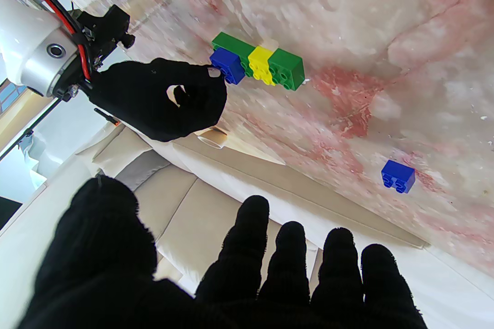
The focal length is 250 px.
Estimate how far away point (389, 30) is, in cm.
16.6
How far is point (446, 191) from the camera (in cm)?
27.7
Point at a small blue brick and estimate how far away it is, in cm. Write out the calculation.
Location: (397, 172)
Edges: (382, 169), (413, 183)
Apparent span = sqrt((413 - 382)**2 + (183 - 169)**2) = 34 px
Actual span ~ 3.8 cm
Distance = focal length * actual span / apparent span = 250 * 3.8 / 34 = 27.9 cm
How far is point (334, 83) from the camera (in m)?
0.245
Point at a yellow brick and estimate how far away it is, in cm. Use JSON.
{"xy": [259, 57], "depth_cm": 26.8}
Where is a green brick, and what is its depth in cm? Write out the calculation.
Location: (285, 63)
Edges: (268, 62), (304, 77)
Apparent span = sqrt((304 - 268)**2 + (77 - 62)**2) = 39 px
Actual span ~ 4.0 cm
Distance = focal length * actual span / apparent span = 250 * 4.0 / 39 = 25.6 cm
